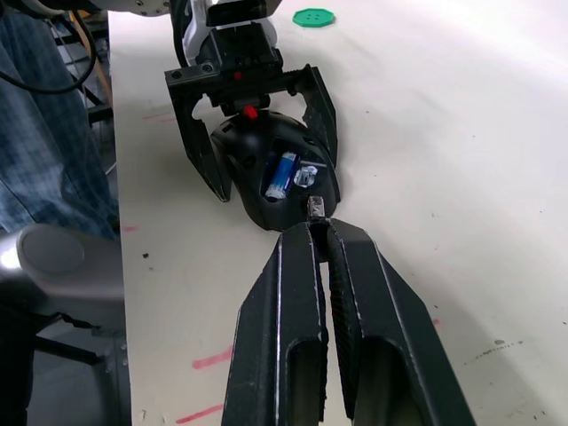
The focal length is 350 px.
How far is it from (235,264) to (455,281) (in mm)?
113

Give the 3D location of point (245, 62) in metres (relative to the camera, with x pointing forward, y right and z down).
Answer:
(0.214, -0.020, -0.090)

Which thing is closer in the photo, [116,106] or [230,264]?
[230,264]

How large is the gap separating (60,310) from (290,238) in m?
0.360

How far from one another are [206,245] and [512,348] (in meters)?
0.158

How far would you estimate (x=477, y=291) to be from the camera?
0.543ft

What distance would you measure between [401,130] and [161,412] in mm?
229

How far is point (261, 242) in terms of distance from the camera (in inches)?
7.77

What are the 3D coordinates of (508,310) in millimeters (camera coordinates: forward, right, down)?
(158, 109, 48)

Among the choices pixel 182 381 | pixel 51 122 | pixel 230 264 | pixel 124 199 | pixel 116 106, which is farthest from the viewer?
pixel 51 122

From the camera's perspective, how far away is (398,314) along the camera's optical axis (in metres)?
0.062

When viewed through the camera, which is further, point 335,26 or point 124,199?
point 335,26

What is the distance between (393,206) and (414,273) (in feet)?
0.155

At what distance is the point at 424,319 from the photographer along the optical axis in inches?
2.48

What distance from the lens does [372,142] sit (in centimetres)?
24.8

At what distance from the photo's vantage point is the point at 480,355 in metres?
0.146

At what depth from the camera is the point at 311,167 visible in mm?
201

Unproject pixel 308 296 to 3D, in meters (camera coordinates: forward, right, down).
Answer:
(0.065, 0.006, 0.017)

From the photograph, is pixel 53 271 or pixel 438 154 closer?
pixel 438 154

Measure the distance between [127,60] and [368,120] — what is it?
0.871 ft

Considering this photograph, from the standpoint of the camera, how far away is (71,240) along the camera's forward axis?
1.249 feet

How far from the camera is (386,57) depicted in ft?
1.095

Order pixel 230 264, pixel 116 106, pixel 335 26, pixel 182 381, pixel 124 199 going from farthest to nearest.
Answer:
pixel 335 26
pixel 116 106
pixel 124 199
pixel 230 264
pixel 182 381
